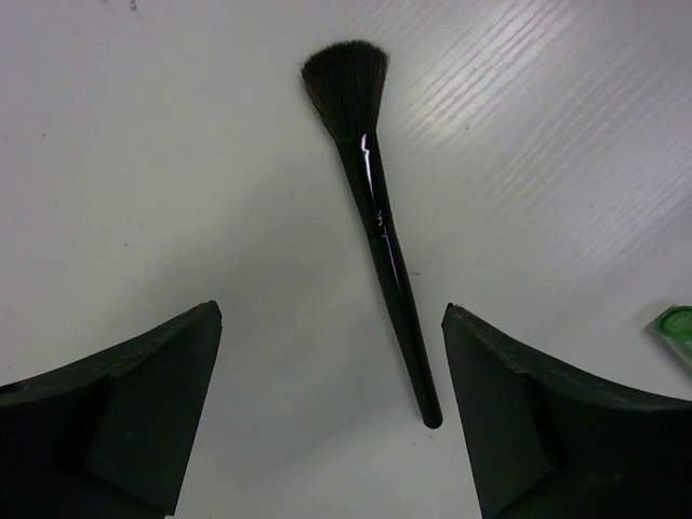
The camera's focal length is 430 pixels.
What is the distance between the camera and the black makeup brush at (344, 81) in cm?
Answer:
It's roughly 18.2 centimetres from the lens.
